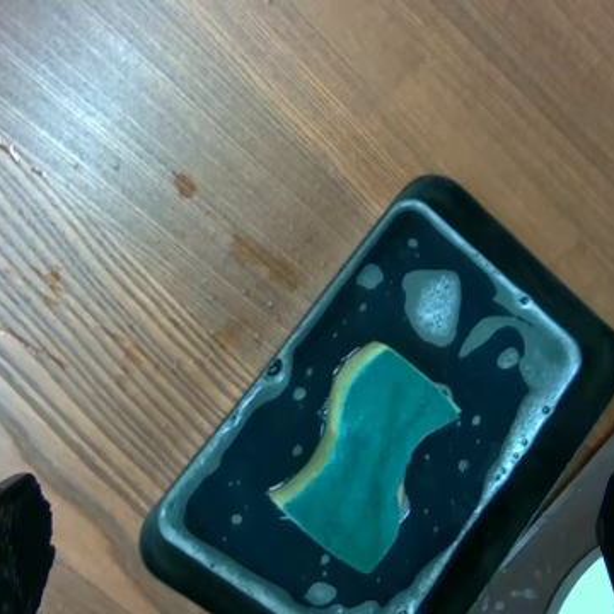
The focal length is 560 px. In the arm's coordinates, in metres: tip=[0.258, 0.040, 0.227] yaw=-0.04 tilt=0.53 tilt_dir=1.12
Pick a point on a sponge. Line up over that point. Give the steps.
Sponge: at (365, 452)
Going straight down, the gripper lands at: (231, 375)
Gap right in the image ~ 0.080 m
Gap up in the image ~ -0.047 m
Image right, in the arm's axes = (cos(yaw), sin(yaw)) = (cos(-0.04), sin(-0.04)) = (0.999, -0.040)
Image up, in the arm's axes = (-sin(yaw), cos(yaw)) = (0.040, 0.999)
Move = gap right * image right + gap up * image up = 0.080 * (0.999, -0.040) + (-0.047) * (0.040, 0.999) = (0.078, -0.050) m
Goal = tip + move = (0.258, 0.040) + (0.078, -0.050) = (0.336, -0.010) m
Distance to move = sqrt(0.078**2 + (-0.050)**2) = 0.093 m
Lined up before moving (within 0.02 m)? 0.093 >= 0.02, so no
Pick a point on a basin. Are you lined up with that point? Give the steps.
Basin: at (580, 348)
Going straight down, the gripper lands at: (231, 375)
Gap right in the image ~ 0.234 m
Gap up in the image ~ 0.015 m
Image right, in the arm's axes = (cos(yaw), sin(yaw)) = (cos(-0.04), sin(-0.04)) = (0.999, -0.040)
Image up, in the arm's axes = (-sin(yaw), cos(yaw)) = (0.040, 0.999)
Move = gap right * image right + gap up * image up = 0.234 * (0.999, -0.040) + 0.015 * (0.040, 0.999) = (0.234, 0.006) m
Goal = tip + move = (0.258, 0.040) + (0.234, 0.006) = (0.492, 0.046) m
Distance to move = sqrt(0.234**2 + 0.006**2) = 0.234 m
Lined up (within 0.02 m)? 0.234 >= 0.02, so no
